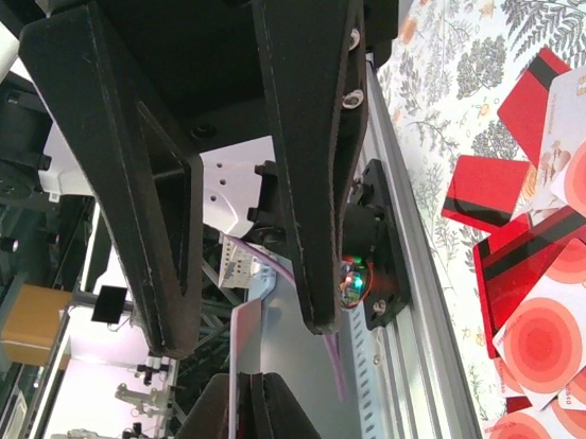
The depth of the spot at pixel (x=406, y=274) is 437 millimetres.
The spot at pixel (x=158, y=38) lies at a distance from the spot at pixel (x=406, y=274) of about 366 millimetres.
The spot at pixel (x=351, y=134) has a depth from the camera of 130 millimetres.
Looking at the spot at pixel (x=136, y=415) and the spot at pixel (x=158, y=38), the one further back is the spot at pixel (x=136, y=415).
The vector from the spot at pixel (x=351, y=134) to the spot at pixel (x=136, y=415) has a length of 3453 millimetres.
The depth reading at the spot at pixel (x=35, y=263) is 4325 millimetres.
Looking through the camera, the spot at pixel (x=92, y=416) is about 3289 millimetres away.
